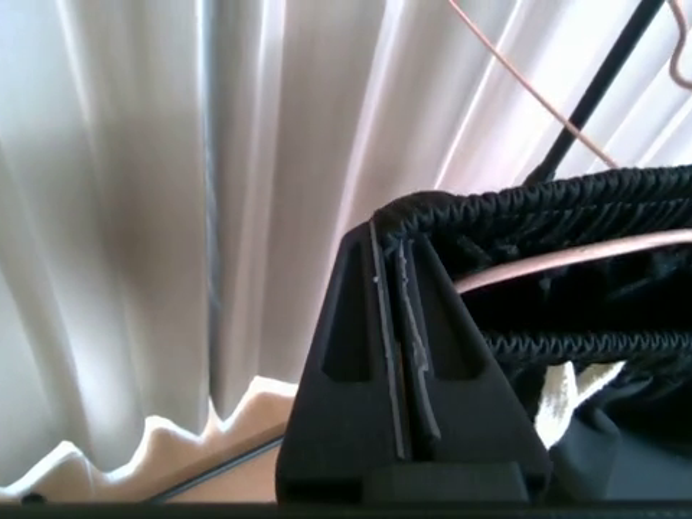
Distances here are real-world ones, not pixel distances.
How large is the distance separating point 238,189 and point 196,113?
131 mm

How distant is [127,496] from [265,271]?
58.8 centimetres

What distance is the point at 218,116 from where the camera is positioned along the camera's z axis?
521mm

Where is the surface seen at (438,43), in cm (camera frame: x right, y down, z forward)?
(11.7, -27.0, 58.4)

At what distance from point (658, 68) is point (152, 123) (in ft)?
2.498

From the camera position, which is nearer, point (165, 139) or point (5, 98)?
point (5, 98)

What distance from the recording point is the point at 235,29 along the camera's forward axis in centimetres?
44.7

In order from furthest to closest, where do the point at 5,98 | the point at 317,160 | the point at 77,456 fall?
1. the point at 77,456
2. the point at 317,160
3. the point at 5,98

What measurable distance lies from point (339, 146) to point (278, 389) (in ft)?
2.424

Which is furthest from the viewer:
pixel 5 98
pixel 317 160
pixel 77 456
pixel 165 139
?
pixel 77 456

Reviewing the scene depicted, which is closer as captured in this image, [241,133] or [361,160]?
[241,133]

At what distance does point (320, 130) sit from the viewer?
0.621 metres

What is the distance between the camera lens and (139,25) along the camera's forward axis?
40.7 cm

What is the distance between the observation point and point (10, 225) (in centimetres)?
50.2

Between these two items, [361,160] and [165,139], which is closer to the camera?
[165,139]

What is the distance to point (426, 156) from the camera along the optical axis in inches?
28.94

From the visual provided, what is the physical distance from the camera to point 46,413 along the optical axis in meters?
0.815

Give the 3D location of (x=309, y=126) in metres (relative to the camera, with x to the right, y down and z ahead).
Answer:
(-0.048, -0.174, 0.610)

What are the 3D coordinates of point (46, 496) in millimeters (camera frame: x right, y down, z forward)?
(-602, 478, 938)

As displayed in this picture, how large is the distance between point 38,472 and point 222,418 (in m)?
0.369

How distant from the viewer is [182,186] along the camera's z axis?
1.866 ft

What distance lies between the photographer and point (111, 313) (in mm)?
701

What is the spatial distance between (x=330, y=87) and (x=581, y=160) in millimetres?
548
